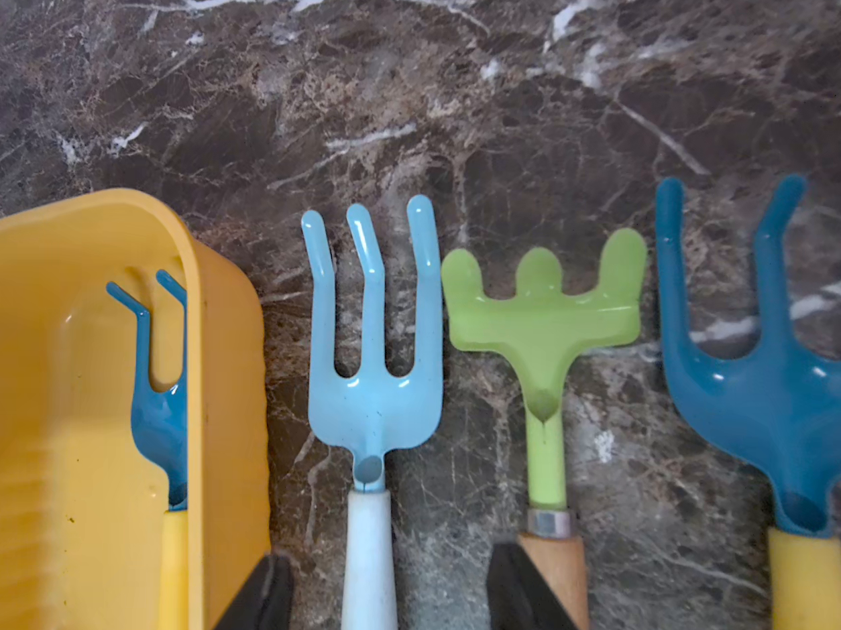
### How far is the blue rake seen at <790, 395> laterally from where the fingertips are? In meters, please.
0.141 meters right

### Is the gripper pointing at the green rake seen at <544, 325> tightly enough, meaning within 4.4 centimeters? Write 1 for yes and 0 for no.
0

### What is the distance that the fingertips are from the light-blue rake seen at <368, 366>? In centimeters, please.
11.2 centimeters

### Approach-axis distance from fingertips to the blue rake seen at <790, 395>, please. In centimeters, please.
6.7 centimeters

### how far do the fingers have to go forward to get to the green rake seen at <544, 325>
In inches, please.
3.9 inches

